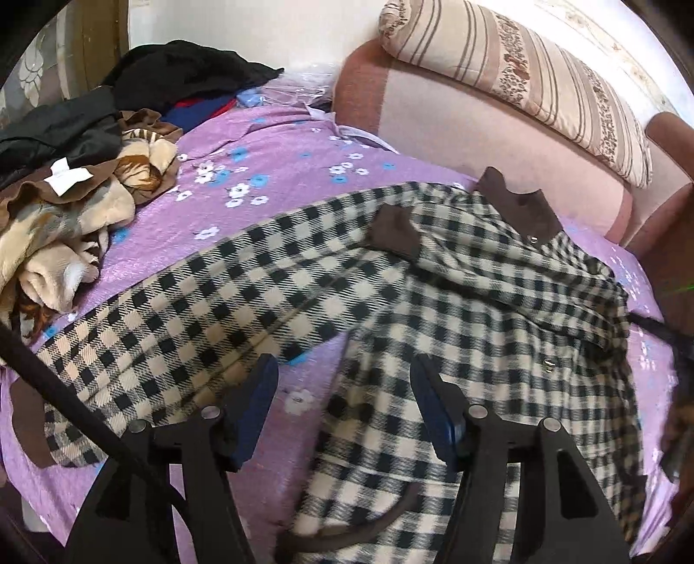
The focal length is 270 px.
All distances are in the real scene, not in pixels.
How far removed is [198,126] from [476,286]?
50.9 cm

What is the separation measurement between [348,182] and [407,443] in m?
0.31

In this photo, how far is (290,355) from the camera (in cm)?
17.4

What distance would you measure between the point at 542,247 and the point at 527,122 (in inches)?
10.50

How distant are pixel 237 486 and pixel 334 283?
161mm

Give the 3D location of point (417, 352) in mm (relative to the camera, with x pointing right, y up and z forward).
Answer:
(56, -49, 199)

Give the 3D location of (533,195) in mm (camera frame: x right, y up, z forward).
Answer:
(320, 161, 349)

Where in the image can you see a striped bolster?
(520, 78)

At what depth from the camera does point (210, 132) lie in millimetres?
337

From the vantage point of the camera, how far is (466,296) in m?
0.24

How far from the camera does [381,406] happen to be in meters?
0.17

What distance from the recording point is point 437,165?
43.4 centimetres

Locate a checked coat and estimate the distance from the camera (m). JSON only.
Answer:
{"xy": [455, 278], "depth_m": 0.240}

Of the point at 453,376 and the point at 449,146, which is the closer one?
the point at 453,376

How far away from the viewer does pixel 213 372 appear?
0.555ft

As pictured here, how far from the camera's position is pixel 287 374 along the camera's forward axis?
181 millimetres

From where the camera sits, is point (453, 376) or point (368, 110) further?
point (368, 110)

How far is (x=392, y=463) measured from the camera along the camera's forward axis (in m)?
0.15

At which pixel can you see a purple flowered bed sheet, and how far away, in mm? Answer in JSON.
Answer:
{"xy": [277, 174], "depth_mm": 324}

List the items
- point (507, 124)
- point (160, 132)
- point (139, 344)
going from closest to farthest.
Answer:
point (139, 344)
point (160, 132)
point (507, 124)

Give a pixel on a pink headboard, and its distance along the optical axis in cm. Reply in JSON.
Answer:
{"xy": [477, 130], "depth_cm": 38.2}
